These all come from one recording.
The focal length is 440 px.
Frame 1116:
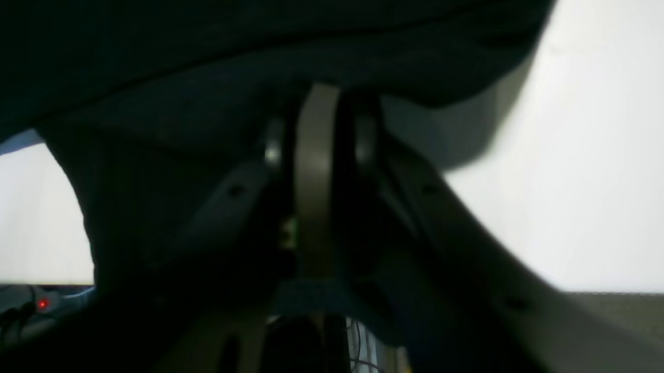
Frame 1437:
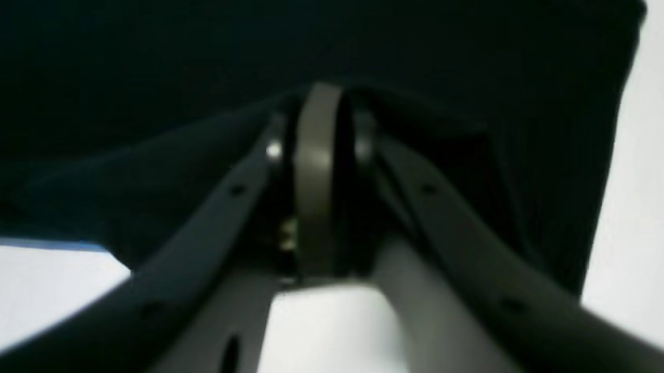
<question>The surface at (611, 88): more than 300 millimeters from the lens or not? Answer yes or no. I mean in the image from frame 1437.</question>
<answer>no</answer>
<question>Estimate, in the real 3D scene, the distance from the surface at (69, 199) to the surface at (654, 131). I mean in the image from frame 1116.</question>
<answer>272 millimeters</answer>
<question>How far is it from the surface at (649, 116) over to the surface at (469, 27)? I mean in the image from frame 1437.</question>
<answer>109 millimeters</answer>
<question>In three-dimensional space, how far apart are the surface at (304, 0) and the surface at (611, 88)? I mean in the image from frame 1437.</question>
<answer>195 millimeters</answer>
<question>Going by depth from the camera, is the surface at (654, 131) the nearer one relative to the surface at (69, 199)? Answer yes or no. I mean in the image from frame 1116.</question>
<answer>yes</answer>
